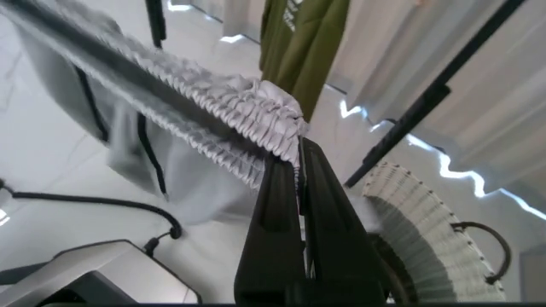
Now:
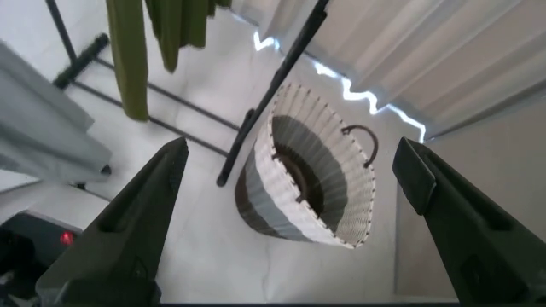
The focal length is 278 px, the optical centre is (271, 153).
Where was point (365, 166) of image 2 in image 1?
[489, 281]
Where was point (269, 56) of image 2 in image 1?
[355, 124]
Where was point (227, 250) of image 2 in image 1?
out of view
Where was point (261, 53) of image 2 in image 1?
[347, 120]
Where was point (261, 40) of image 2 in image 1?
[348, 108]
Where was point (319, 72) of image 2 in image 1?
[410, 143]
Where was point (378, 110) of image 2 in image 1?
[486, 193]
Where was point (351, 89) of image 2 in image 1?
[451, 167]
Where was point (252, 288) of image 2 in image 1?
out of view
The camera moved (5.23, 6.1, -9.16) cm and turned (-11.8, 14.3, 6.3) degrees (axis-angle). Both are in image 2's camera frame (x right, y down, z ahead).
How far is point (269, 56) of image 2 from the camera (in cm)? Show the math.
In image 1: (355, 124)
Lens distortion: small
Without the rotation = (355, 124) rotated by (11.8, -14.3, -6.3) degrees = (278, 61)
Shift in x = 278 - 269 = 9 px, too small to triangulate
Estimated depth ≈ 152.0 cm
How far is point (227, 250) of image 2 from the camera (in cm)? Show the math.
In image 1: out of view, so can't triangulate
Estimated depth ≈ 105.5 cm
